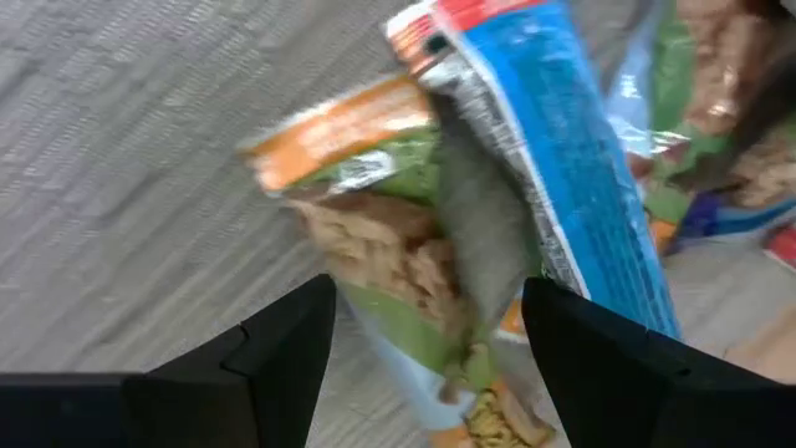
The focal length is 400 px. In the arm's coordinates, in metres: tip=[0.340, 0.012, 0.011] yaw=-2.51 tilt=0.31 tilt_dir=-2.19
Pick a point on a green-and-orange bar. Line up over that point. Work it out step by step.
Green-and-orange bar: at (398, 249)
Where the gripper would land: (437, 297)
Offset right in the picture ~ -0.014 m
Offset up in the picture ~ 0.018 m
Picture right, in the arm's axes = (cos(yaw), sin(yaw)) = (cos(-2.51), sin(-2.51)) = (-0.807, -0.590)
Picture up, in the arm's axes = (-sin(yaw), cos(yaw)) = (0.590, -0.807)
Move = offset right * picture right + offset up * picture up = -0.014 * (-0.807, -0.590) + 0.018 * (0.590, -0.807) = (0.022, -0.006) m
Target = tip + move = (0.340, 0.012) + (0.022, -0.006) = (0.362, 0.006) m
Length of the move = sqrt(0.022**2 + (-0.006)**2) = 0.023 m
Lined up to begin with (within 0.02 m)? 0.023 >= 0.02, so no
